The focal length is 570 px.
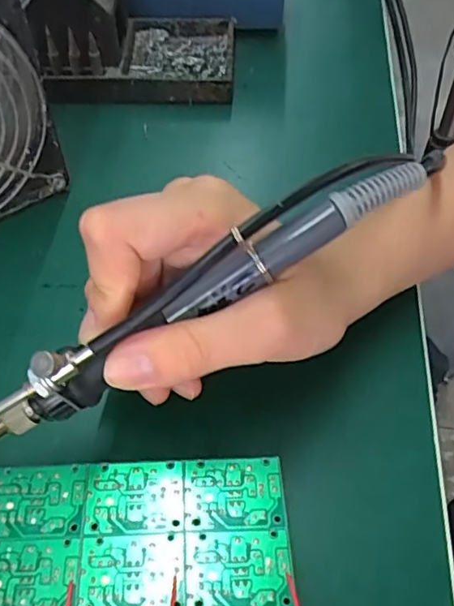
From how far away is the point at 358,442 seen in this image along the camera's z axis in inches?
8.83

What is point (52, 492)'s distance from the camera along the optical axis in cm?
19.9

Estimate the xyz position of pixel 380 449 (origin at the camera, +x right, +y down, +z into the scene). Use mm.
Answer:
(59, 57, 223)

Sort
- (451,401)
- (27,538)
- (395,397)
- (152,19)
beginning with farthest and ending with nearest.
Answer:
(451,401), (152,19), (395,397), (27,538)

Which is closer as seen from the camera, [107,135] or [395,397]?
[395,397]

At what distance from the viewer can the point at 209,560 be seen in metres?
0.19

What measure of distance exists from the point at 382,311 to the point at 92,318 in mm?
125

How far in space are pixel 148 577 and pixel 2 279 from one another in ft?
0.52

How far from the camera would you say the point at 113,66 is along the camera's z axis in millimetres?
357

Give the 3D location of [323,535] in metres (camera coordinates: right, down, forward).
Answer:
(0.035, 0.083, 0.205)

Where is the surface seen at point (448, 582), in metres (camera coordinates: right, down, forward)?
(0.076, 0.096, 0.198)

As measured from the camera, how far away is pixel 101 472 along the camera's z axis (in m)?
0.20

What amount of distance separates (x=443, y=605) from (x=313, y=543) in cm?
4.6

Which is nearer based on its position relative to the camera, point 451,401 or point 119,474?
point 119,474

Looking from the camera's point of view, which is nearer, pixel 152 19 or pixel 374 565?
pixel 374 565

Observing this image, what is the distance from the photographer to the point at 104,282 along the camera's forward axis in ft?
0.57

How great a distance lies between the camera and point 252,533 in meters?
0.19

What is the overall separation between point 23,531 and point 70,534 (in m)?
0.02

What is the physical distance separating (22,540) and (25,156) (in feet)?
0.59

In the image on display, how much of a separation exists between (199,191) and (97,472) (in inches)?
4.15

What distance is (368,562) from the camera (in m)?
0.20

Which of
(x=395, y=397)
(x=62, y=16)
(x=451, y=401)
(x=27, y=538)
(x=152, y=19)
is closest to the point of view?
(x=27, y=538)

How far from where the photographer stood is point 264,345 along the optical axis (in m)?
0.18
